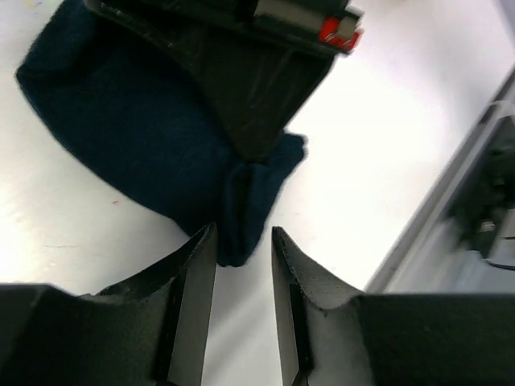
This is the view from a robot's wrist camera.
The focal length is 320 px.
Operator: distance gripper fingertips→the bunched navy sock at pixel (137, 137)?
a. 7.5 centimetres
b. 4.3 centimetres
c. 2.5 centimetres
Robot: a. 7.5 centimetres
